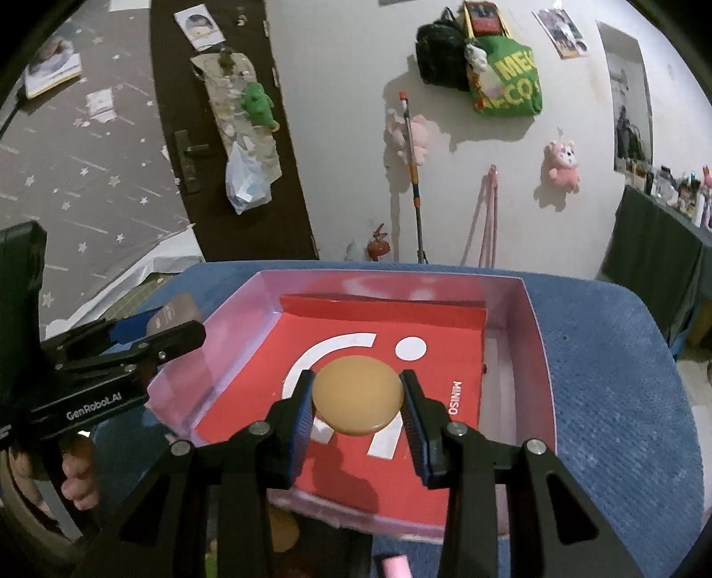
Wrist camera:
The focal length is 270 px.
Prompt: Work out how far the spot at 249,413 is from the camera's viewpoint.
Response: 24.2 cm

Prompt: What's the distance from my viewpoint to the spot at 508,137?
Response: 93.3 cm

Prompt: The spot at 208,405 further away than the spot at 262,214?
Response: No

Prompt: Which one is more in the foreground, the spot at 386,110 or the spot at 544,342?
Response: The spot at 544,342

